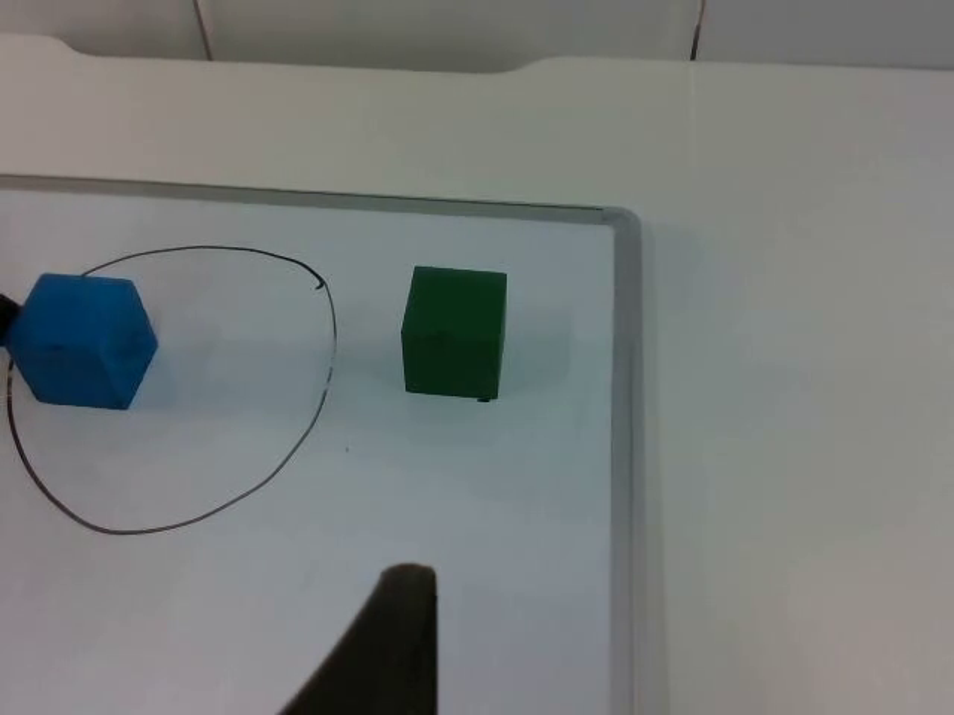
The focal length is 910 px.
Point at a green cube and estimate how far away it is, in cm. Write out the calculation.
Position in the image: (455, 332)
Endpoints: (448, 395), (457, 271)
Size in pixels = sqrt((457 - 448)^2 + (395 - 271)^2) = 124 px
True size ≈ 6.6 cm
Depth = focal length * true size / size in pixels = 910 * 6.6 / 124 = 48.4 cm
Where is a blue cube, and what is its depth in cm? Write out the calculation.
Position in the image: (82, 340)
Endpoints: (75, 406), (87, 274)
Size in pixels = sqrt((87 - 75)^2 + (406 - 274)^2) = 133 px
True size ≈ 6.9 cm
Depth = focal length * true size / size in pixels = 910 * 6.9 / 133 = 47.2 cm
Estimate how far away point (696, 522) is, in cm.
43.6
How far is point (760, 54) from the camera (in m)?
0.72
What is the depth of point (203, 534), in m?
0.43
